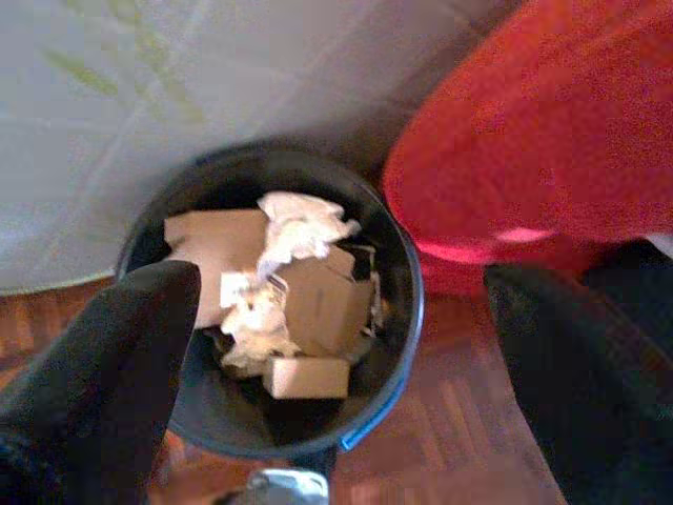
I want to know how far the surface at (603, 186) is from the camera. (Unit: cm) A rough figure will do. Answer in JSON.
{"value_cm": 19}
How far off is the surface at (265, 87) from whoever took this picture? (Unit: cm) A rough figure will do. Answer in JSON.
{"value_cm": 38}
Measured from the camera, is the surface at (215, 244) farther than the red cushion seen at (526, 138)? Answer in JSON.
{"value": true}
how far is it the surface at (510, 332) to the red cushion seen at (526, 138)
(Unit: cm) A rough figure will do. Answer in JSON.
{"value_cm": 16}
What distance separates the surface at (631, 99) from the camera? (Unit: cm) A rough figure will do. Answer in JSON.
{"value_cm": 16}
